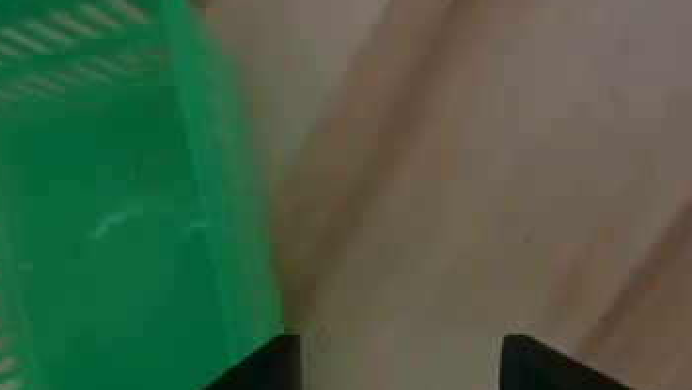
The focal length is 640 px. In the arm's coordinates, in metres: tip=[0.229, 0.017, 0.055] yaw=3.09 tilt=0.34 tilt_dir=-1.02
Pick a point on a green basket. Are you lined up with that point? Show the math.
Green basket: pixel (0, 140)
Spot straight below the gripper: (438, 307)
Gap right in the picture ≈ -0.134 m
Gap up in the picture ≈ 0.050 m
Picture right, in the arm's axes = (cos(yaw), sin(yaw)) = (cos(3.09), sin(3.09)) = (-0.999, 0.052)
Picture up, in the arm's axes = (-sin(yaw), cos(yaw)) = (-0.052, -0.999)
Move = gap right · picture right + gap up · picture up = -0.134 · (-0.999, 0.052) + 0.050 · (-0.052, -0.999) = (0.131, -0.057) m
Target = tip + move = (0.229, 0.017) + (0.131, -0.057) = (0.360, -0.040) m
Length of the move = √(0.131² + (-0.057)²) = 0.143 m
Lined up (within 0.02 m)? 0.143 ≥ 0.02, so no
